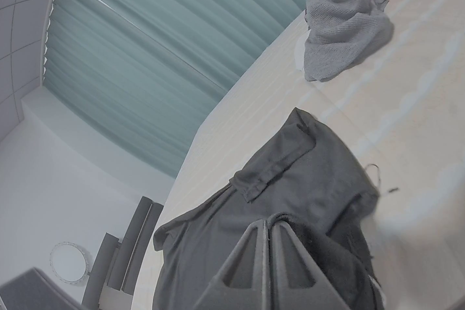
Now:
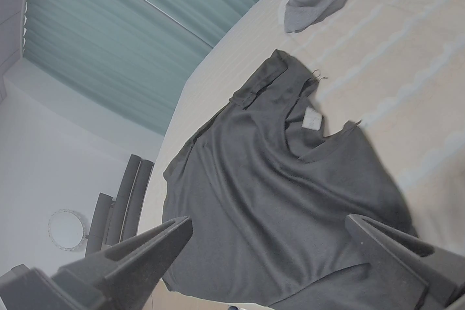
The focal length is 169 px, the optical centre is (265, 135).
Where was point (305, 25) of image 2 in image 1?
[336, 70]
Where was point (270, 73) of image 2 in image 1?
[288, 152]
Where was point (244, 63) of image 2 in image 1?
[253, 120]
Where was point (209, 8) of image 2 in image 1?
[222, 51]
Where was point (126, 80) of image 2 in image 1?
[141, 121]
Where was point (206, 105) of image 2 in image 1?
[209, 170]
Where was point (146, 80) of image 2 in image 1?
[160, 122]
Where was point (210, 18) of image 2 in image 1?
[223, 62]
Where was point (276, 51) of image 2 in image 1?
[295, 112]
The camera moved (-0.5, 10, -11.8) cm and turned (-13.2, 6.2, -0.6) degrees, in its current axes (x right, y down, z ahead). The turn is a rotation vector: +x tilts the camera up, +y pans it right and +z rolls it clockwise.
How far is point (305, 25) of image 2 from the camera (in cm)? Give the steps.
Same point in image 1: (336, 70)
Lens distortion: too large to triangulate
Depth ≈ 33.8 cm
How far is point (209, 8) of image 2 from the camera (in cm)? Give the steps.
Same point in image 1: (222, 51)
Lens distortion: too large to triangulate
Depth ≈ 122.1 cm
